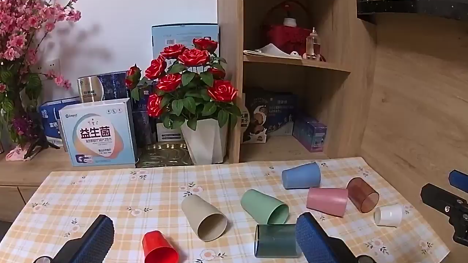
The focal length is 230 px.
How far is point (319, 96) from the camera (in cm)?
87.5
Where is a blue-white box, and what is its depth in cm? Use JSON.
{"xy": [98, 130], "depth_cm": 75.1}
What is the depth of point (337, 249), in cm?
7.6
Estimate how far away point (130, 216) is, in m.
0.526
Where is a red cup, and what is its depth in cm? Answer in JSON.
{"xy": [161, 258], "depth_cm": 40.0}
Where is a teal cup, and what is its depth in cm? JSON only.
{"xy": [264, 208], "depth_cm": 46.4}
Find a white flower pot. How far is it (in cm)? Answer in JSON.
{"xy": [205, 142], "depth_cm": 73.2}
